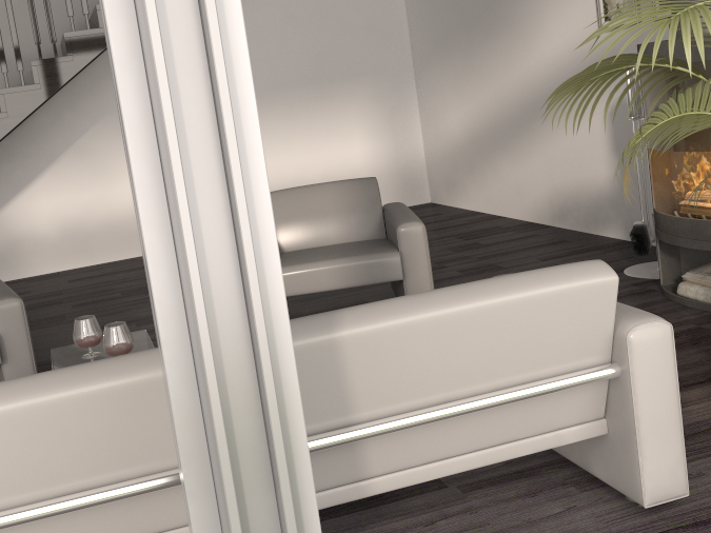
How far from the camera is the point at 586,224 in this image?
6.56m

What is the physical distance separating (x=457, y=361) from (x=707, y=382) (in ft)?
5.01

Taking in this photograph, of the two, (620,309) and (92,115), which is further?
(92,115)

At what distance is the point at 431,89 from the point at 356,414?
6.53 meters

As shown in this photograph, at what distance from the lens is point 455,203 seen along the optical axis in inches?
336

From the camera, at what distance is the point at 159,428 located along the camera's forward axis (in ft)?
7.14

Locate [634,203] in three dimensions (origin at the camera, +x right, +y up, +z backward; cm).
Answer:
(175, 40, -598)

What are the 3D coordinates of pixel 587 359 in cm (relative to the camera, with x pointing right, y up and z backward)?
(61, -25, -256)

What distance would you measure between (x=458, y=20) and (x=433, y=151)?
4.65 feet

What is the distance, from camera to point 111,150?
26.3ft

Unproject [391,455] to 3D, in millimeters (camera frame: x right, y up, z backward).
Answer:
(91, -487, -2461)

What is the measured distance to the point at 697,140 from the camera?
4208mm

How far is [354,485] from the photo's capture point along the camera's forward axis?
2459 millimetres

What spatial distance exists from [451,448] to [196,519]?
93 centimetres

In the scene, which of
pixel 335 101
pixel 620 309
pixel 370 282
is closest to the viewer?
pixel 620 309

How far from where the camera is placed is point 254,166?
5.35 ft

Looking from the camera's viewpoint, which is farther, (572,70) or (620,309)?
(572,70)

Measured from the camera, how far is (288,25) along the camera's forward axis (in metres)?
8.38

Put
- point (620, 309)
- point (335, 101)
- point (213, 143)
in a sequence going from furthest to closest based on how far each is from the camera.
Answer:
point (335, 101), point (620, 309), point (213, 143)

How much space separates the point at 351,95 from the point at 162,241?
23.5ft

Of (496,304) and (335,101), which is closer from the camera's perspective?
(496,304)

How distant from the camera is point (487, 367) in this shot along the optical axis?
8.02 ft

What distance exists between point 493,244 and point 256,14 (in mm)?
3277
